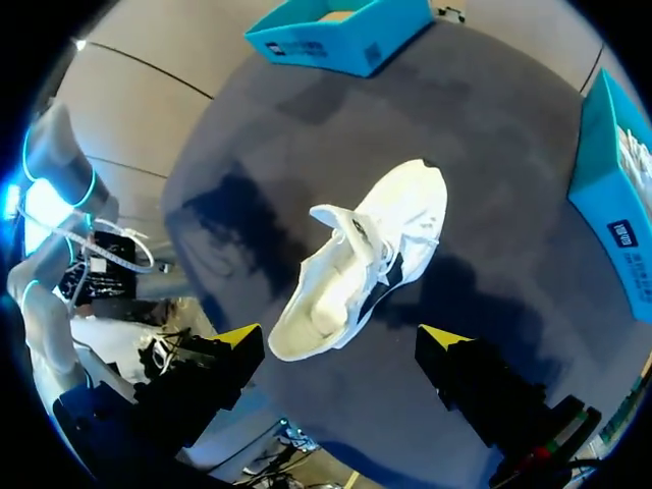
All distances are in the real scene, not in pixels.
The distance separating point (290, 354) and point (274, 83) is roughly 59 centimeters.
The distance separating point (388, 152) and point (294, 133) is roughly 19 centimeters.
The distance separating point (316, 70) and point (223, 216) is roughly 40 centimeters.
Point (388, 152) lies at roughly 29 centimeters from the camera.
Judging by eye, point (294, 133) is 36 centimeters from the camera.
